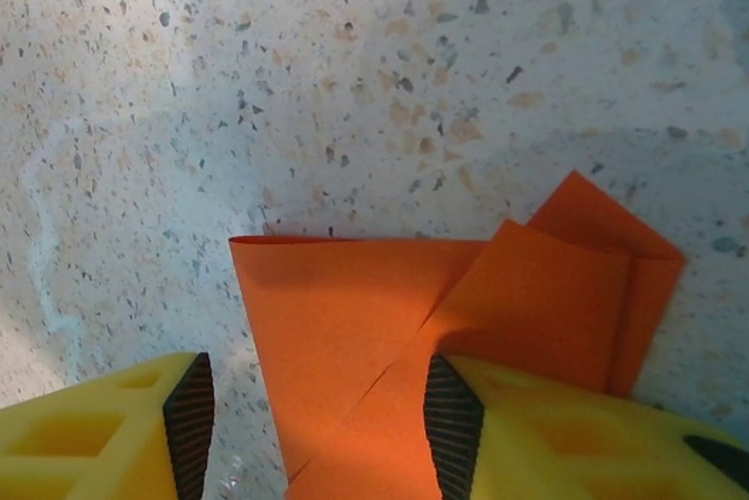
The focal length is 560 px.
Getting the TCP in line with the paper at column 426, row 324 takes 1.7 cm right and 1.1 cm up.
